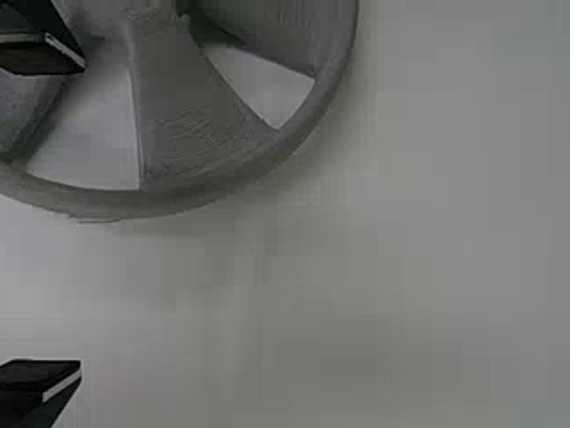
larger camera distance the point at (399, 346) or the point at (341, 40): the point at (399, 346)
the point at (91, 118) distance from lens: 0.247 meters
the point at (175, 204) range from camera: 0.221 meters
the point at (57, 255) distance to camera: 0.239 meters
